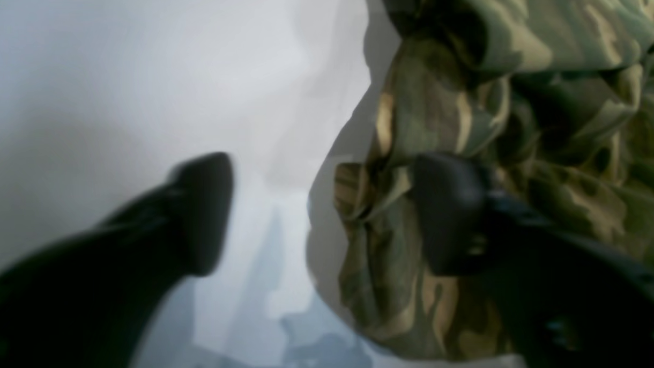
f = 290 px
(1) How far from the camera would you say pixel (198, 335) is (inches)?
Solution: 6
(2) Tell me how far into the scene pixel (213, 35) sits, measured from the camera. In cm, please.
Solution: 17
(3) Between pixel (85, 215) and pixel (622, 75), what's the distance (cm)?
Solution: 30
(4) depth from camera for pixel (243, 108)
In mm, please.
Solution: 167
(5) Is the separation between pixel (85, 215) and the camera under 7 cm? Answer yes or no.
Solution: No
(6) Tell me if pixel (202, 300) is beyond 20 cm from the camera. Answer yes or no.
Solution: No
